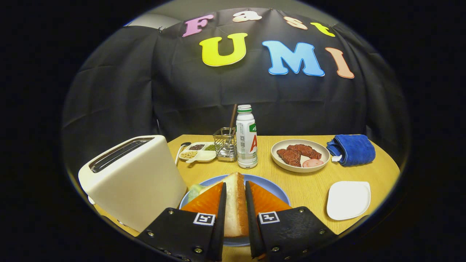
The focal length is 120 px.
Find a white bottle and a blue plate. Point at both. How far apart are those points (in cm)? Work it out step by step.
White bottle: pixel (246, 136), depth ≈ 31.4 cm
Blue plate: pixel (271, 187), depth ≈ 21.8 cm
Difference across the image ≈ 12.9 cm
Depth difference = 31.4 - 21.8 = 9.6 cm
Total distance = √(difference across the image² + depth difference²) = √(12.9² + 9.6²) = 16.1 cm
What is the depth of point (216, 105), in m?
0.655
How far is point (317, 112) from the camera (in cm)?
56.2
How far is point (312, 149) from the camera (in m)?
0.372
